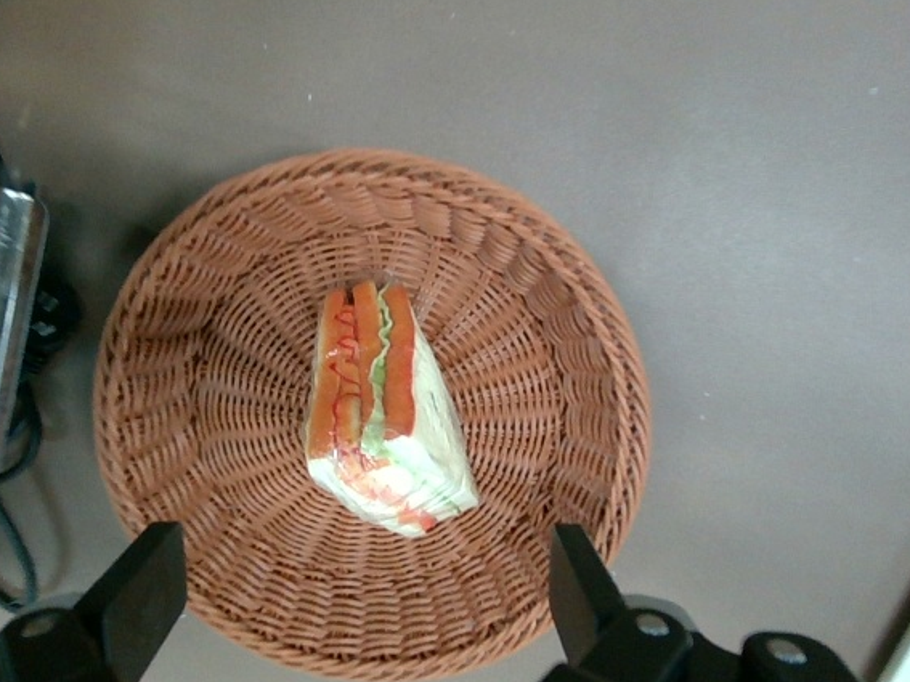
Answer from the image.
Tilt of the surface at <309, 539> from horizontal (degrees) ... 4
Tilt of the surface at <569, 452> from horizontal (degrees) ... 61
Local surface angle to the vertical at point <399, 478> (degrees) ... 45
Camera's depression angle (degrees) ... 78
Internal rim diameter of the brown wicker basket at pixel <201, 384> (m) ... 0.273
